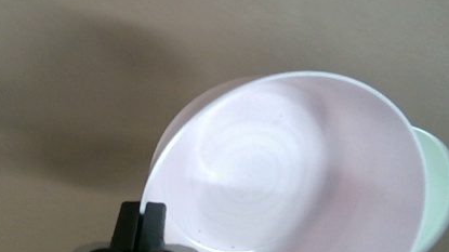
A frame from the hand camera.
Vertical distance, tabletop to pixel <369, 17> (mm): 0
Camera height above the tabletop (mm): 278
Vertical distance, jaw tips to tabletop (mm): 133
